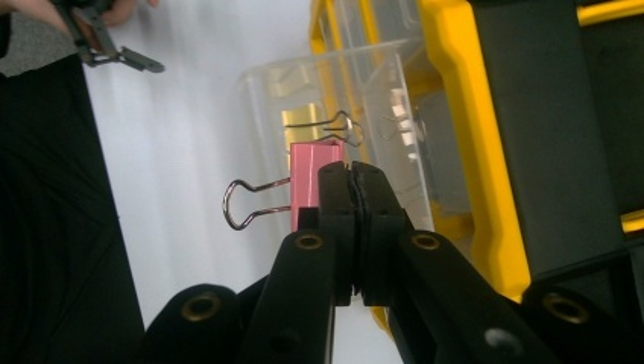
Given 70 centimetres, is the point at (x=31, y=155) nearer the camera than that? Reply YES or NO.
YES
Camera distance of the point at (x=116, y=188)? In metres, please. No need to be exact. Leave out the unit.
0.42
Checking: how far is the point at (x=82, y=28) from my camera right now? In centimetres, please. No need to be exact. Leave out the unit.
32
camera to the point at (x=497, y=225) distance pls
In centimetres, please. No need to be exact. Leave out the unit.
14
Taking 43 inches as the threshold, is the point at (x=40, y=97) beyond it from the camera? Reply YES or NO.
NO
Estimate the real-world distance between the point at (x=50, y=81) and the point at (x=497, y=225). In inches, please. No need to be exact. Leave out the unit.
23
